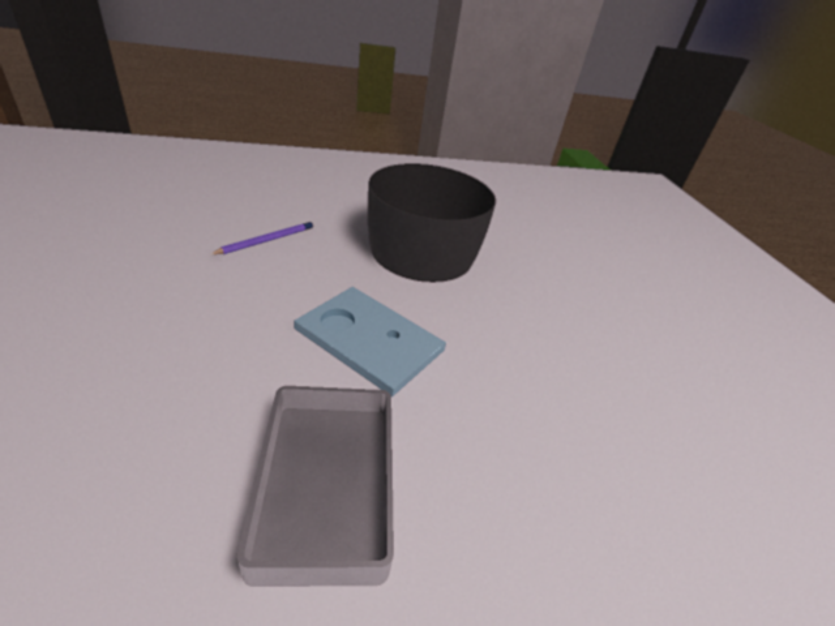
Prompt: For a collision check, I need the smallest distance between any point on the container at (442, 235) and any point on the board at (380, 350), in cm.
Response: approximately 4.6 centimeters

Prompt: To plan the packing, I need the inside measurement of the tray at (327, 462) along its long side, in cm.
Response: approximately 9.6 centimeters

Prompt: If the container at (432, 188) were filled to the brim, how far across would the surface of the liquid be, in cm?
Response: approximately 11.2 centimeters

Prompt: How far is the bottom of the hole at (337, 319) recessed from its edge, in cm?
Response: approximately 0.7 centimeters

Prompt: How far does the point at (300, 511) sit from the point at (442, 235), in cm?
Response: approximately 22.9 centimeters

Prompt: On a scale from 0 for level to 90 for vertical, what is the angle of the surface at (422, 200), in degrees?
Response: approximately 84°

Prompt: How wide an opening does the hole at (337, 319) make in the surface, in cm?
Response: approximately 2.6 centimeters

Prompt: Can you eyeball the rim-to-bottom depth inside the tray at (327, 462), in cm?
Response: approximately 1.8 centimeters

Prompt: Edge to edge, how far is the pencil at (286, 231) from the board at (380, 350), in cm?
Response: approximately 10.4 centimeters

